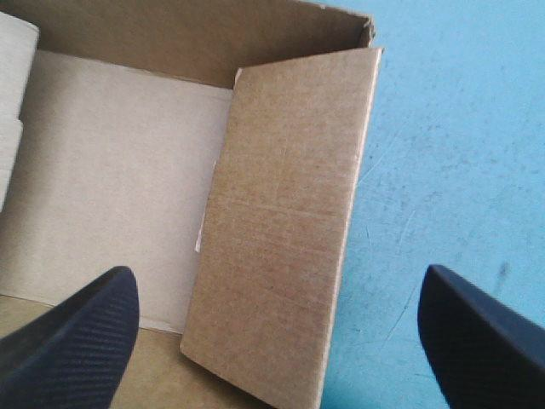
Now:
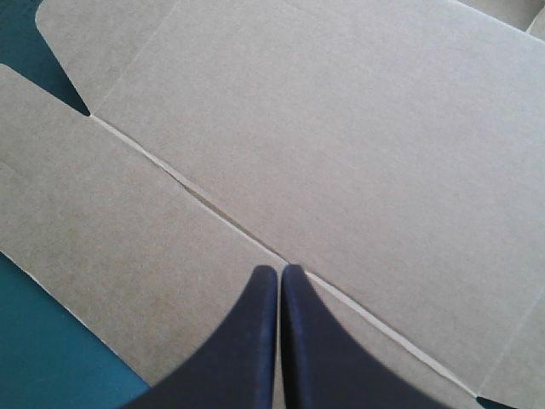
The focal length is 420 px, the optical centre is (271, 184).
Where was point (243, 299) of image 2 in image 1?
on the gripper
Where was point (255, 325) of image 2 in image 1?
on the gripper
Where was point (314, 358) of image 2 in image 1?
on the gripper
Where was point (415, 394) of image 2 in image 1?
on the gripper
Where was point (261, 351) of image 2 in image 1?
on the gripper
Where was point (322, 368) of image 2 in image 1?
on the gripper
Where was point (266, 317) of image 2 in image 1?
on the gripper
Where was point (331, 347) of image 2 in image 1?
on the gripper
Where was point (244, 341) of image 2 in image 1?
on the gripper
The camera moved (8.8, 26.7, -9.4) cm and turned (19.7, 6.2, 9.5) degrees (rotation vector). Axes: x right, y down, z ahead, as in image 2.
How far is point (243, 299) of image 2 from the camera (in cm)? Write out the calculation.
Same point in image 1: it moves with the camera, so can't triangulate
Depth by eye ~ 9.8 cm
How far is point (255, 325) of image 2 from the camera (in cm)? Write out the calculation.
Same point in image 1: it moves with the camera, so can't triangulate
Depth by eye ~ 8.6 cm
